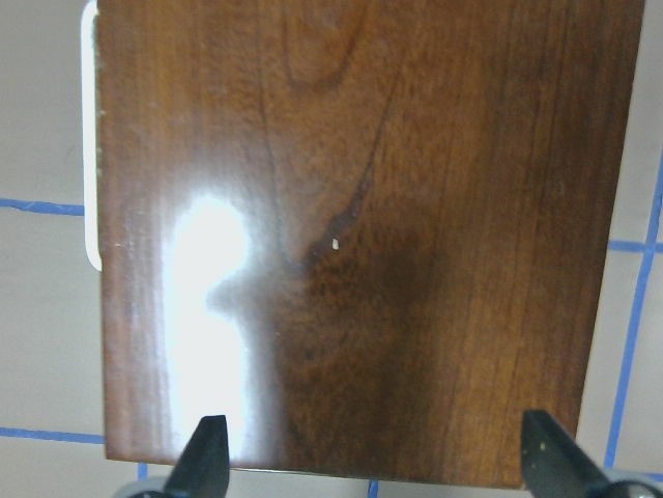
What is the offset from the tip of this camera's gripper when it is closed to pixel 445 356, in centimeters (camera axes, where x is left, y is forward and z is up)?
(-4.7, 9.4, 0.2)

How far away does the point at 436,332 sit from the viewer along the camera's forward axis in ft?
0.83

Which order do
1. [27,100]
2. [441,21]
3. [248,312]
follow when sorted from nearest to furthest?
[441,21]
[248,312]
[27,100]

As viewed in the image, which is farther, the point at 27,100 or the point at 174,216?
the point at 27,100

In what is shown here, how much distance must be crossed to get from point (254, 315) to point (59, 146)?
31.9 centimetres

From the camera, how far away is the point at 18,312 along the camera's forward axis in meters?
0.48

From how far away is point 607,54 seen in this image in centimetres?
22.8

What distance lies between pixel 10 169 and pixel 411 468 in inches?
17.36

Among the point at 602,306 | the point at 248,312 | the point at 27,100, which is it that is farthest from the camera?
the point at 602,306

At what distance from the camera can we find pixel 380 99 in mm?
232

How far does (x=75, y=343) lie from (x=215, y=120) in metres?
0.35

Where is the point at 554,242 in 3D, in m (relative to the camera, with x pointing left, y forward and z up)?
(-0.112, 0.243, 0.004)

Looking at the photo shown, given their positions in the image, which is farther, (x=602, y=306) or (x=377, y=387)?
(x=602, y=306)

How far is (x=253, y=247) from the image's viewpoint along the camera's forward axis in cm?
24.5

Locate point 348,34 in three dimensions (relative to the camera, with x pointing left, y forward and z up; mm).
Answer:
(-7, 227, 102)

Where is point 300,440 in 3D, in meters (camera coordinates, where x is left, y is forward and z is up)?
(0.018, 0.263, -0.104)

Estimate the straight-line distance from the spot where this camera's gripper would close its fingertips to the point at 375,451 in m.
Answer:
0.12

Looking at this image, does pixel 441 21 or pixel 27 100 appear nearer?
pixel 441 21

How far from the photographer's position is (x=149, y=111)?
0.767ft

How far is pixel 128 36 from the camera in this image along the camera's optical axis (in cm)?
22.8

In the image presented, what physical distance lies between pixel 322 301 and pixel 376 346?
3.7 cm

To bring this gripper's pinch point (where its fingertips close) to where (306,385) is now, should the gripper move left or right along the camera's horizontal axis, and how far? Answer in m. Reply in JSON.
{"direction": "left", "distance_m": 0.028}

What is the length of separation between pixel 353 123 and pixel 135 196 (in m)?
0.12

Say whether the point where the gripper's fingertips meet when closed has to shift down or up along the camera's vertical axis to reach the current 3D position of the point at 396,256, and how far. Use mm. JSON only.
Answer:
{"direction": "up", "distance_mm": 55}

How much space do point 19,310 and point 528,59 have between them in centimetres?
49.8

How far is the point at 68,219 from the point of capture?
1.506 ft

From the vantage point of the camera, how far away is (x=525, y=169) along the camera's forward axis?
0.24 metres
